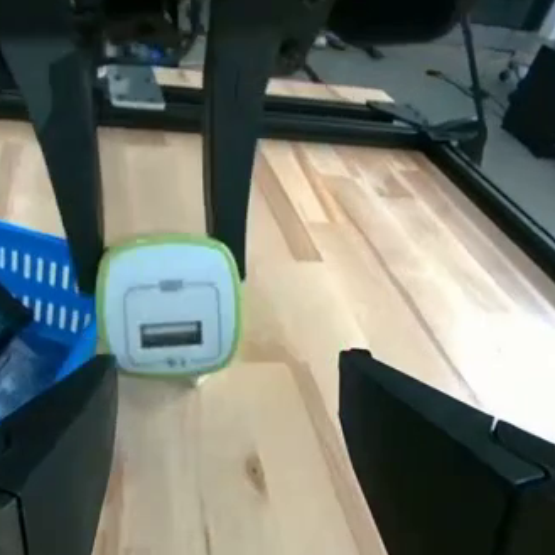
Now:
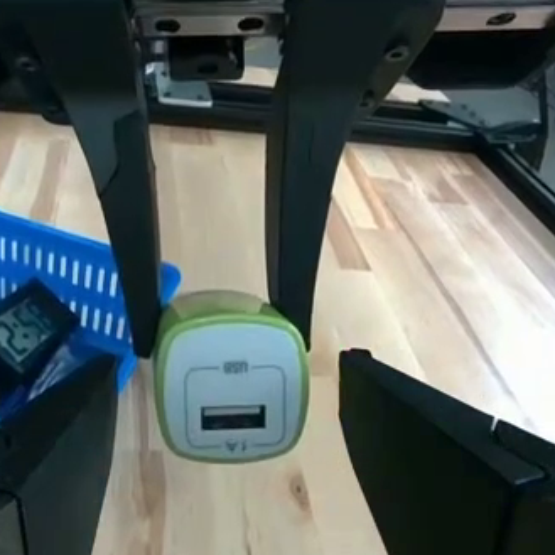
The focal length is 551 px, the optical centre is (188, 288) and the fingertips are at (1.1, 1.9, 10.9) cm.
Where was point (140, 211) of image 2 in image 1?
[80, 159]
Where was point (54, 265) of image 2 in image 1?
[6, 260]
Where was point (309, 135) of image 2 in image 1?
[235, 79]
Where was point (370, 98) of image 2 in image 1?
[292, 48]
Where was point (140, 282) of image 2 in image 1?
[83, 228]
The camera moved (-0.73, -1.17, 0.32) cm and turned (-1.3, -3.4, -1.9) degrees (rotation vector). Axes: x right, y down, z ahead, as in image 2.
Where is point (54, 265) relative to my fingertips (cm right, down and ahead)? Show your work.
Match in image 1: (6, 260)
Lens distortion: small
With the camera's turn undone = (6, 260) rotated by (1.3, 3.4, 1.9) degrees = (43, 243)
Parallax in y = 243 - 265 = -22 px
Pixels from centre = 243 - 288 = -45 px
Depth = (focal length * move down - pixels from centre * move ahead) / parallax = (551 * (-1.17) - (-45) * 0.32) / (-22) = (-644.67 - (-14.4)) / (-22) = -630.27 / (-22) = 28.6 cm
Right of the camera = (x - centre x) * depth / focal length = (54 - 188) * 28.6 / 551 = -7.0 cm
Down from the camera = (y - centre y) * depth / focal length = (265 - 288) * 28.6 / 551 = -1.2 cm
Offset = (right, down, depth) - fingertips = (-7.0, -1.2, 28.6) - (1.1, 1.9, 10.9) = (-8.1, -3.1, 17.7) cm
Between the fingers? no
